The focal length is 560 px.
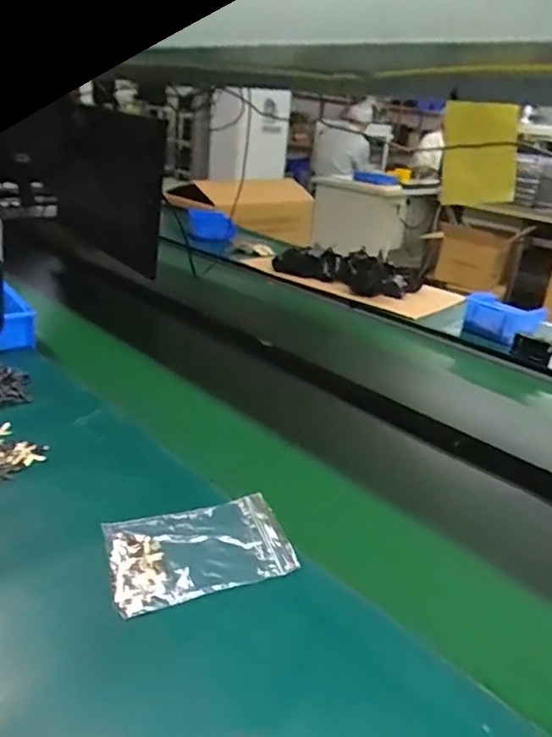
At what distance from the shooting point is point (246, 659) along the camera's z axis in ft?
1.30

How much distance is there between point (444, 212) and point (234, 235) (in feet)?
4.65

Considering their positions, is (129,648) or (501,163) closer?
(129,648)

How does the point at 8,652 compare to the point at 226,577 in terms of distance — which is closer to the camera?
the point at 8,652

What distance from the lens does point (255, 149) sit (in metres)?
1.79

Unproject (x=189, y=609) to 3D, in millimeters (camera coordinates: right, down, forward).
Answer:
(-67, 186, 435)

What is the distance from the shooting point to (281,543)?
19.53 inches

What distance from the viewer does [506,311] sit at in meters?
0.99

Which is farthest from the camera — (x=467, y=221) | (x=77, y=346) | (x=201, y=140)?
(x=467, y=221)

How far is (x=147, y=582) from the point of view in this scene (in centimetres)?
44.7

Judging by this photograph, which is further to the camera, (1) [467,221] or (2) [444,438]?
(1) [467,221]

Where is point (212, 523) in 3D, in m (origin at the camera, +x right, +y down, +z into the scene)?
(-0.058, 0.143, 0.515)

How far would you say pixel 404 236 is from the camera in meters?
2.32

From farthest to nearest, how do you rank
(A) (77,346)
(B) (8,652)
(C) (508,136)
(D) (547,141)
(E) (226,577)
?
(D) (547,141) > (C) (508,136) > (A) (77,346) > (E) (226,577) > (B) (8,652)

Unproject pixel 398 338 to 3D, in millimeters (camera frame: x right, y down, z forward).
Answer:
(264, -65, 1211)

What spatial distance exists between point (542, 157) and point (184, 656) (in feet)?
7.31

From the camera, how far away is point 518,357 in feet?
3.13

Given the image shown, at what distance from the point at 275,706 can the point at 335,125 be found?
2.17 m

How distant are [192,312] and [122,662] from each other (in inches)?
26.79

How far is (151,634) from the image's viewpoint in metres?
0.41

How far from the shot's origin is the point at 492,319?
99.3 centimetres

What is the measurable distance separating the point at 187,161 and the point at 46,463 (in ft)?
4.42

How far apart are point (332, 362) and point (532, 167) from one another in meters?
1.42
